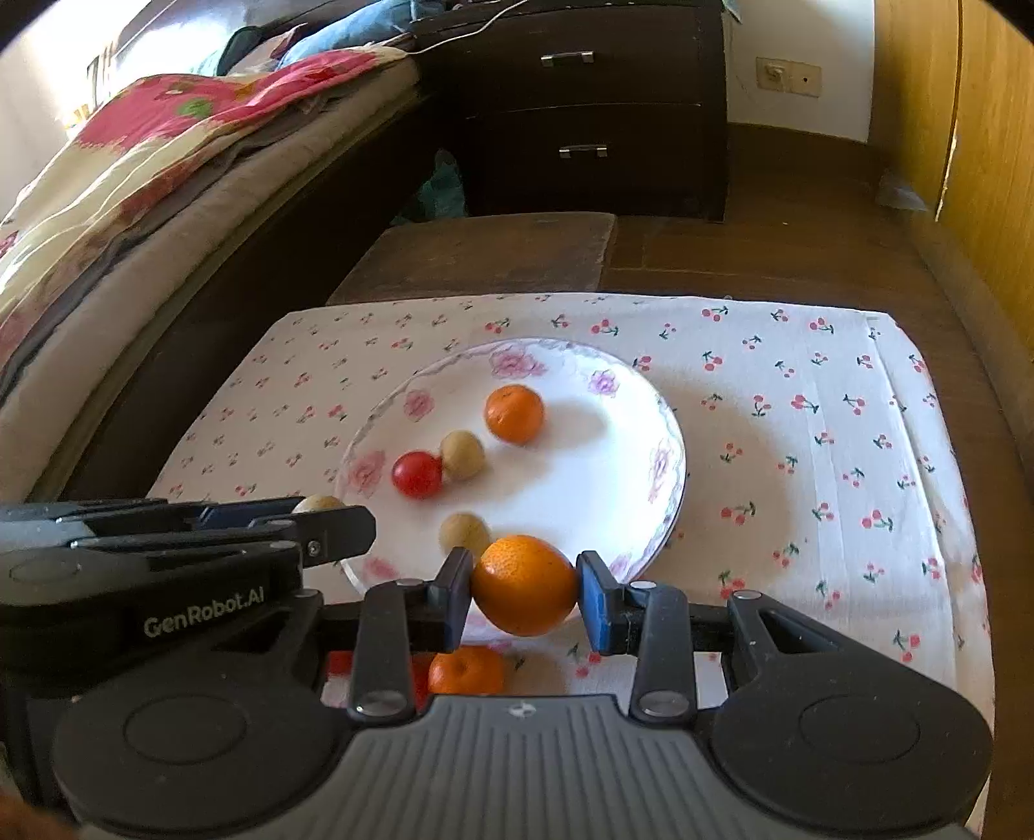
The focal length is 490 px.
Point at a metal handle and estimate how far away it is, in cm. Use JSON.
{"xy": [587, 57], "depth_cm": 60.7}
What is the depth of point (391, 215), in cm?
68.6
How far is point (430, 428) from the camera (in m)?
0.290
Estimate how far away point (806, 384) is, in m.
0.264
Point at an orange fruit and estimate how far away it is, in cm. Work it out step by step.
Position in the image: (522, 581)
Edges: (486, 548), (560, 622)
Span in the image = sqrt((560 - 486)^2 + (622 - 548)^2) = 105 px
True span: about 3.0 cm
Distance = focal length * true span / span in the image = 490 * 3.0 / 105 = 14.0 cm
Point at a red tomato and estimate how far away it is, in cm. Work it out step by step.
Position in the image: (418, 470)
Edges: (391, 474), (441, 474)
Span in the image = 441 - 391 = 50 px
True span: about 2.7 cm
Distance = focal length * true span / span in the image = 490 * 2.7 / 50 = 26.5 cm
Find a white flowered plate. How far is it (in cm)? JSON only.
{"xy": [601, 479], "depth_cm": 25.1}
